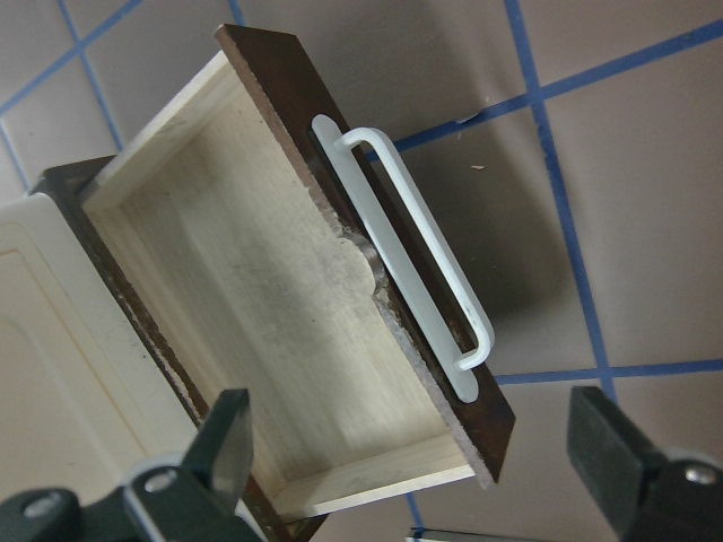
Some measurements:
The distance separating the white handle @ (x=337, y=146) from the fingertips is 8 inches.
